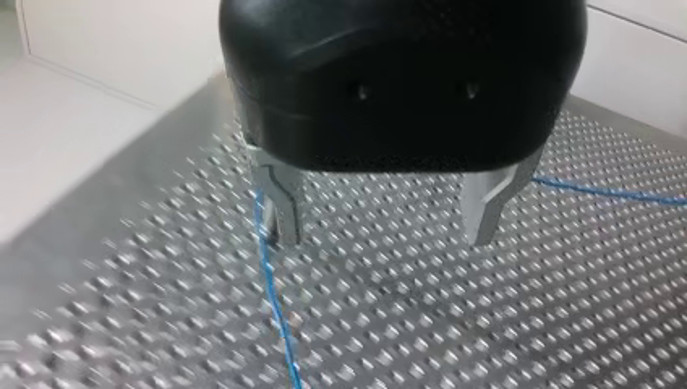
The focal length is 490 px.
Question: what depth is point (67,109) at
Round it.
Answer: 56 in

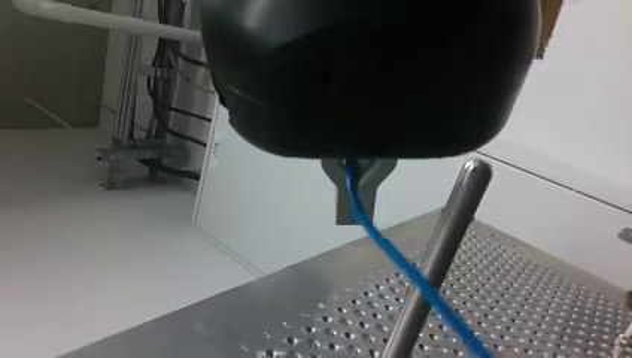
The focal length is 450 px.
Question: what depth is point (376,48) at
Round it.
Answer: 3 in

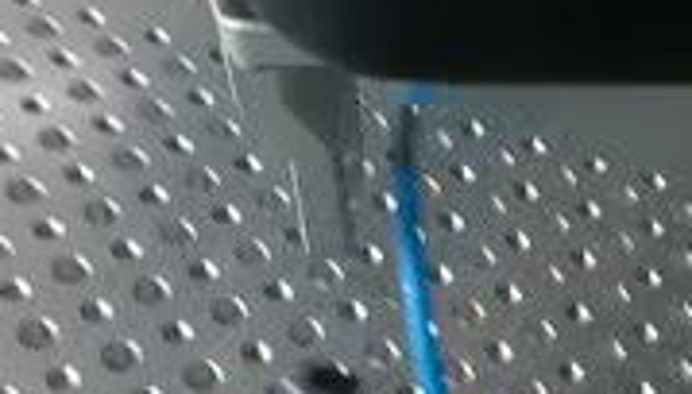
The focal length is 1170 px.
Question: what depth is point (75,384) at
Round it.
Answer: 11 in

